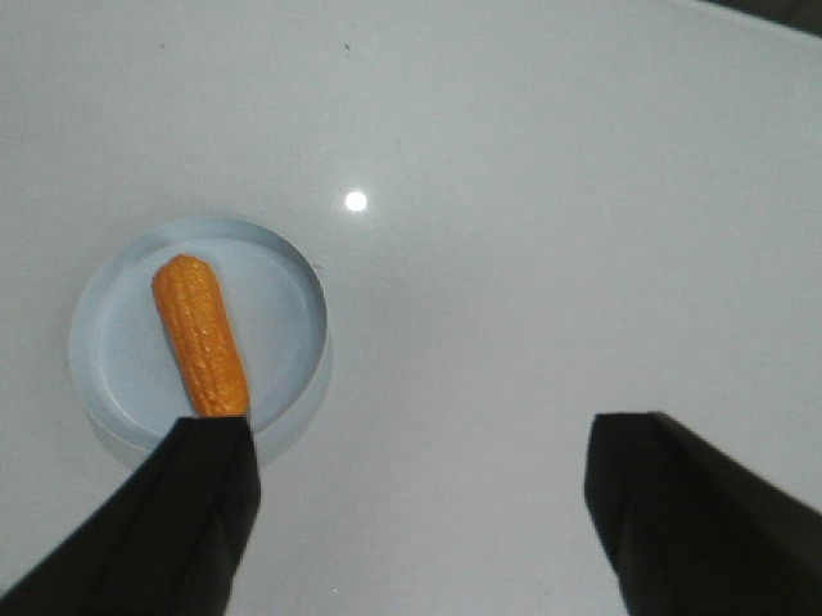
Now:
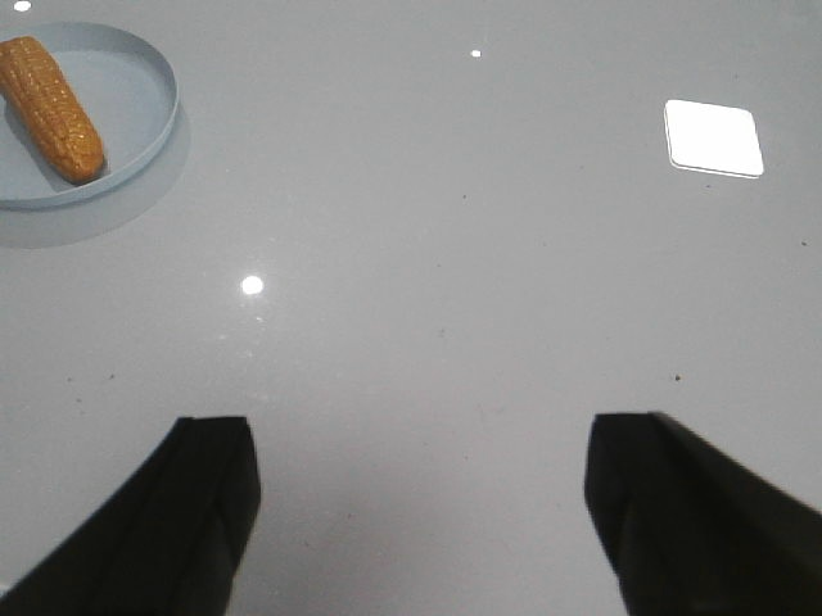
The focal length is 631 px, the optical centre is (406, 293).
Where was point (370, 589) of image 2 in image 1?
out of view
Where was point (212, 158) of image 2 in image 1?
[350, 412]
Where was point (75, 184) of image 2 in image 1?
hidden
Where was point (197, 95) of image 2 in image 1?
[344, 322]
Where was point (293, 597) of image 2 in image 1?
out of view
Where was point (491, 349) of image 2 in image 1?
out of view
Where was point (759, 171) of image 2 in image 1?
out of view
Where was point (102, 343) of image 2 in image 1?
out of view
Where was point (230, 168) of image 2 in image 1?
[366, 429]
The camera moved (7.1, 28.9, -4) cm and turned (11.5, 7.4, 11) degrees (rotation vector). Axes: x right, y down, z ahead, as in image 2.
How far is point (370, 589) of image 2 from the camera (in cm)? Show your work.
Match in image 1: out of view, so can't triangulate
Estimated depth ~ 32.4 cm
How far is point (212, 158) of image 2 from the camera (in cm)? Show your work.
Match in image 1: (350, 412)
Lens distortion: small
Without the rotation = (350, 412) rotated by (-11.5, -7.4, -11) degrees = (299, 571)
Shift in y = 571 - 158 = 413 px
Pixels from centre = 571 - 293 = 278 px
Depth = (focal length * move down - pixels from centre * move ahead) / shift = (631 * 28.9 - 278 * (-4)) / 413 = (18235.9 - (-1112)) / 413 = 19347.9 / 413 = 46.8 cm
